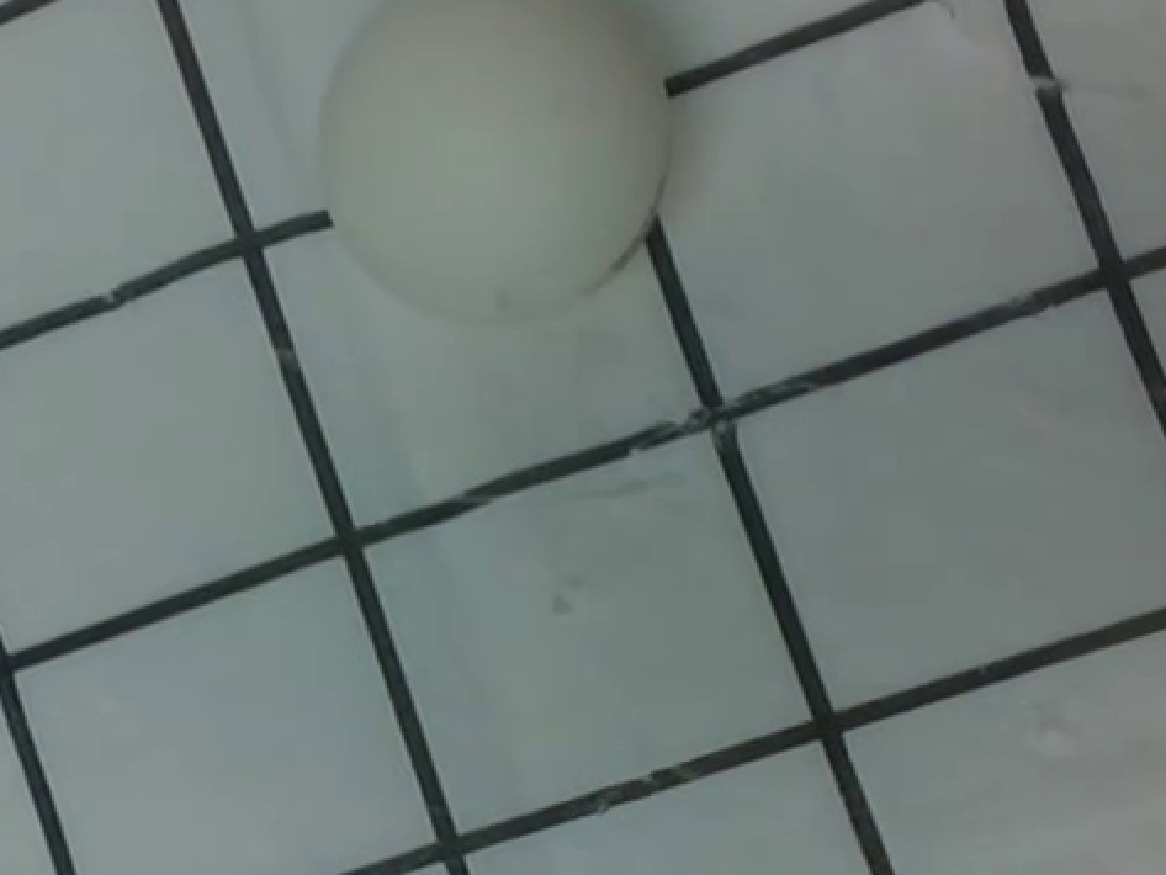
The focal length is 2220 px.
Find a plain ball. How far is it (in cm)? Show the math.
Pixel: (494, 99)
Edge pixels: (321, 142), (666, 142)
Size in pixels = 666 - 321 = 345 px
Physical size: about 4.0 cm
Distance from the camera = focal length * physical size / size in pixels = 2220 * 4.0 / 345 = 25.7 cm
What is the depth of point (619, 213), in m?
0.25
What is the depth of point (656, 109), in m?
0.25
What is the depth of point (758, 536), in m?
0.26
